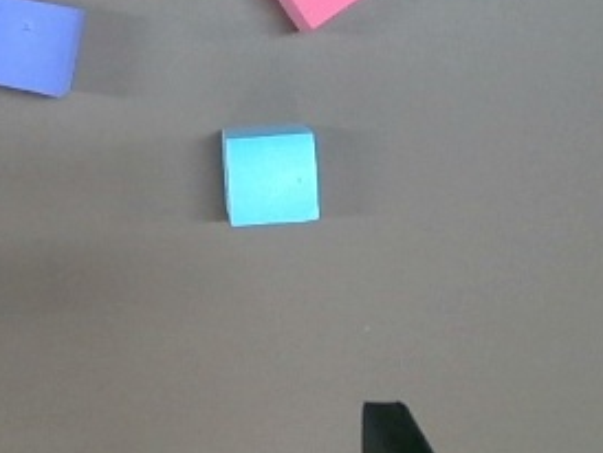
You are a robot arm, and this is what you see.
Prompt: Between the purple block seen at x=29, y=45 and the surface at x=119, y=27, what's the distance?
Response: 3.2in.

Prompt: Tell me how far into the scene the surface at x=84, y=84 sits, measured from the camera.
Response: 23.6in.

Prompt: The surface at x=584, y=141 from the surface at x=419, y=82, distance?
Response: 5.1in.

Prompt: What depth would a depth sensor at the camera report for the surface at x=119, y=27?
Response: 23.4in.

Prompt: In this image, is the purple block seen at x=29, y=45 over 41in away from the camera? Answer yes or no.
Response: No.

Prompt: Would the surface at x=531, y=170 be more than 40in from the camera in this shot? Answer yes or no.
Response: No.

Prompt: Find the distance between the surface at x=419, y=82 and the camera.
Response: 24.9in.

